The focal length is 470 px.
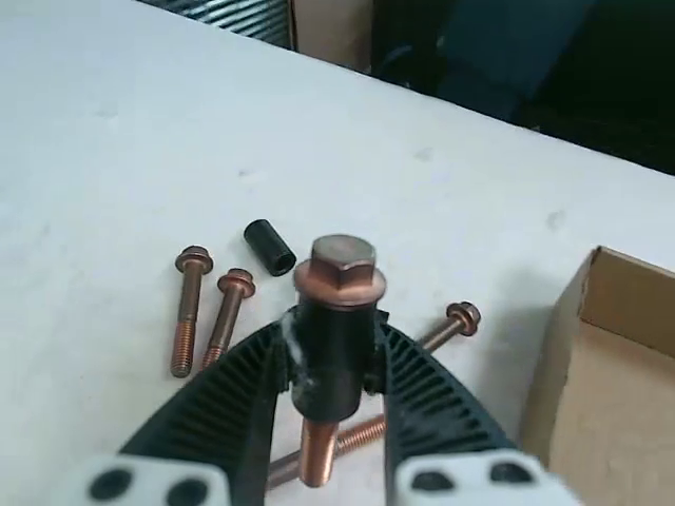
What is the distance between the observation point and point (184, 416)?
0.299 ft

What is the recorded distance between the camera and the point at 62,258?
0.884ft

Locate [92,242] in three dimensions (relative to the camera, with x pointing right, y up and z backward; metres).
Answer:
(-0.149, 0.006, -0.280)

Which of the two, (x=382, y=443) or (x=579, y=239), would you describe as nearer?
(x=382, y=443)

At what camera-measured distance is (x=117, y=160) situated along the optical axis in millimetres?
339

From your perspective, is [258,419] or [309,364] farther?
[309,364]

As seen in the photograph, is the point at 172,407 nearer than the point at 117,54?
Yes

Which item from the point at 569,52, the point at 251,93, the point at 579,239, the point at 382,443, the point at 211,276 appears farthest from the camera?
the point at 569,52

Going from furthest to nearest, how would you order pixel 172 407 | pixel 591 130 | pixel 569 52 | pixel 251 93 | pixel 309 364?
pixel 591 130 → pixel 569 52 → pixel 251 93 → pixel 309 364 → pixel 172 407

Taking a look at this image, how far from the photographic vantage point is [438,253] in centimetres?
31.2

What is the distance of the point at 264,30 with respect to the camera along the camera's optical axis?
3.808 ft

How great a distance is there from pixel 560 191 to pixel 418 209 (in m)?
0.126

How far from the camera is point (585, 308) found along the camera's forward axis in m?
0.268

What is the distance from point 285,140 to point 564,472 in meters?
0.296

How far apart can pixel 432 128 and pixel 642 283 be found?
237 millimetres

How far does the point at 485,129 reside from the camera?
1.436 feet

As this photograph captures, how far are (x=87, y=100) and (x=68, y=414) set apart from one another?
284 millimetres

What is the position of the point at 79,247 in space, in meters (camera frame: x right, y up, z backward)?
(-0.155, 0.004, -0.277)

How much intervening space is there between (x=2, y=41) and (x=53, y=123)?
180 millimetres

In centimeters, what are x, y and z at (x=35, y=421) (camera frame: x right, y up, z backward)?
(-13.5, -7.3, -20.7)

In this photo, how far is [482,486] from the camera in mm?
73

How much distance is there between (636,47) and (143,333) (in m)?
0.542

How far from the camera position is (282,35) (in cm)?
122.5
